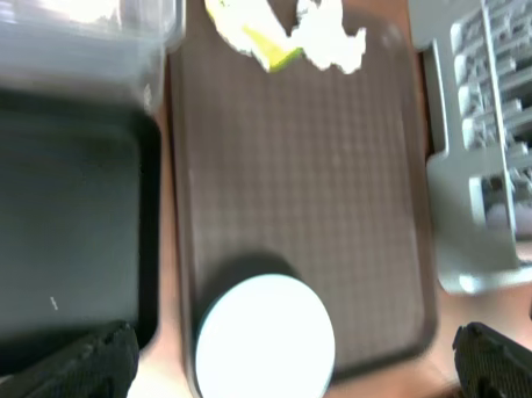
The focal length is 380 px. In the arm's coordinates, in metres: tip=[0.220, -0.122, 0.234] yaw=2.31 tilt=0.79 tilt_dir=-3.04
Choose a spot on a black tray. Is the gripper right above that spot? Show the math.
Black tray: pixel (301, 180)
Where the gripper would land: (138, 289)
Gap right in the picture ≈ 0.149 m
Gap up in the picture ≈ 0.107 m
Picture right, in the arm's axes = (cos(yaw), sin(yaw)) = (cos(2.31), sin(2.31)) = (-0.674, 0.739)
Picture up, in the arm's axes = (-sin(yaw), cos(yaw)) = (-0.739, -0.674)
Move = gap right × picture right + gap up × picture up = 0.149 × (-0.674, 0.739) + 0.107 × (-0.739, -0.674) = (-0.179, 0.038) m
New position = tip + move = (0.220, -0.122) + (-0.179, 0.038) = (0.041, -0.084) m
Distance to move = √((-0.179)² + 0.038²) = 0.183 m
Lined up (within 0.02 m)? 0.183 ≥ 0.02, so no
